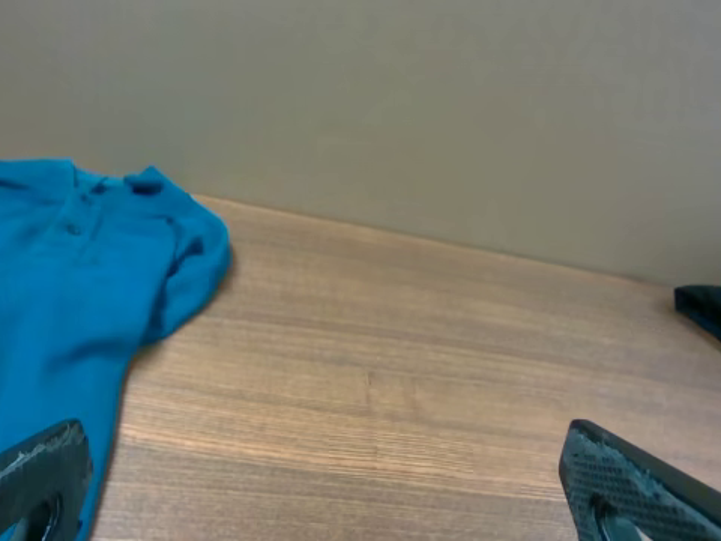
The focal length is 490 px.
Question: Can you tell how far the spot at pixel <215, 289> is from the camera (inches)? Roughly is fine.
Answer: 17 in, roughly.

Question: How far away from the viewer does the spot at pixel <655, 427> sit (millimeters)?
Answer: Estimated at 423 mm.

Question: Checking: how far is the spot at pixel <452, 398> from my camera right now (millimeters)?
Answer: Approximately 388 mm.

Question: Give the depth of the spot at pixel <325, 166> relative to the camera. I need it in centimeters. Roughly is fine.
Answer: The depth is 59 cm.

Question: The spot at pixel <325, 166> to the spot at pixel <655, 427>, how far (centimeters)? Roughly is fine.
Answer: The distance is about 42 cm.

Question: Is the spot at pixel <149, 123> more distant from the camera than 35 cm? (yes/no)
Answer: yes

